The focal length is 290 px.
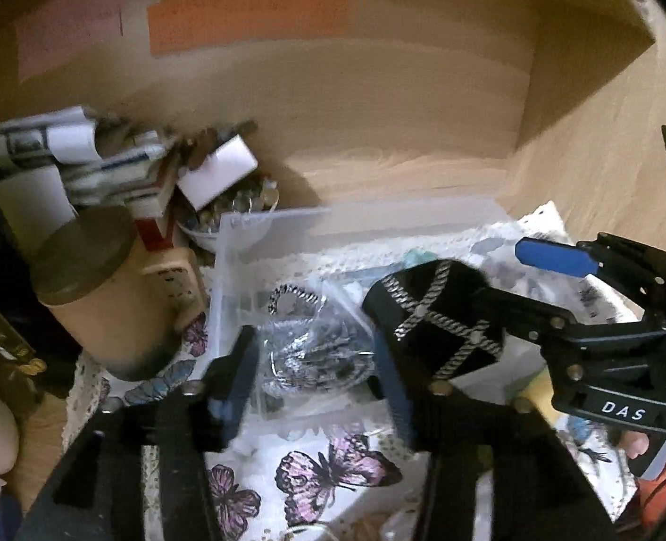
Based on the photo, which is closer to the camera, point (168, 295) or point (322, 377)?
point (322, 377)

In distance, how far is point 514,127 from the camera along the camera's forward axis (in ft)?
1.197

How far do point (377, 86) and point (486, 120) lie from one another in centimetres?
19.0

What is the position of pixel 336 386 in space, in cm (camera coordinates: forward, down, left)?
(16.7, 7.1, -0.2)

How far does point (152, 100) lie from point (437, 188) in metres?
0.397

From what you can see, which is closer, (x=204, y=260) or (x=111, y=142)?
(x=111, y=142)

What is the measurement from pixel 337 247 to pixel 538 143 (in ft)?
1.224

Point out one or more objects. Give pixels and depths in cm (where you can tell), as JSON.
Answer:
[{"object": "brown lidded canister", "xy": [101, 285], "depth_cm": 12.0}, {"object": "clear plastic bin", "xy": [270, 228]}]

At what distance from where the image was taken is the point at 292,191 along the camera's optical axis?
345 millimetres

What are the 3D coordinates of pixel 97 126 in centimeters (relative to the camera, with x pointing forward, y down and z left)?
(12.8, -9.7, 15.8)

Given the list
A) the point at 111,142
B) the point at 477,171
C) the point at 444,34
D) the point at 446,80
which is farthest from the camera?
the point at 477,171

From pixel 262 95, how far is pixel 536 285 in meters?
0.362

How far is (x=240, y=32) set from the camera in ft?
0.656

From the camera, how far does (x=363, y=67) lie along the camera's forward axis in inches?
10.33

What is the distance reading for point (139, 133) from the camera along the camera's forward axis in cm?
20.5

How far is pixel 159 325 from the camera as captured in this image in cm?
17.6

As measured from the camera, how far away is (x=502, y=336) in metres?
0.175

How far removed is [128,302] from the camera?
0.142 meters
